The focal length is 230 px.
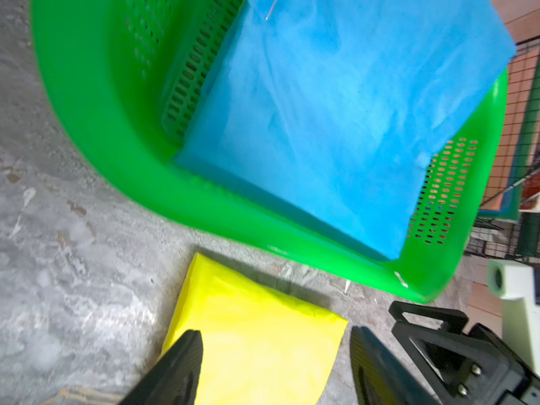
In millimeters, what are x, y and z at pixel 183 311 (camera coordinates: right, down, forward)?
(-65, 77, 173)

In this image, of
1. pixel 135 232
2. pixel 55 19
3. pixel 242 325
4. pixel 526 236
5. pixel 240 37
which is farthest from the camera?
pixel 526 236

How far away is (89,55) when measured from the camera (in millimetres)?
77

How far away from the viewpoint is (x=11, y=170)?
0.14 metres

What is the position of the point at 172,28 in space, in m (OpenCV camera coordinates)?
(-0.070, -0.117, 0.167)

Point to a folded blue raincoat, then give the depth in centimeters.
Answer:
(325, 115), 15.8 centimeters

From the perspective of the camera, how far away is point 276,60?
140 mm

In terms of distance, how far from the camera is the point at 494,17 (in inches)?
6.76

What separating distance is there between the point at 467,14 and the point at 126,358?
0.36 metres

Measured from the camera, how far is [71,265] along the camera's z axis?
155 millimetres

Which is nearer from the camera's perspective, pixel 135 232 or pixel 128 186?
pixel 128 186

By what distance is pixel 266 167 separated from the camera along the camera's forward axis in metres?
0.15

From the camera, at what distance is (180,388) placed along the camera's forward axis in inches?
2.94

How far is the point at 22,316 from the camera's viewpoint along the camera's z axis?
146 millimetres

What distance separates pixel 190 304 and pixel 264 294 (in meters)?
0.07

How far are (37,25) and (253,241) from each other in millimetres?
105

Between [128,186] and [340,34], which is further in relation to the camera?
[340,34]

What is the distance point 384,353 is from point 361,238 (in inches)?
5.07
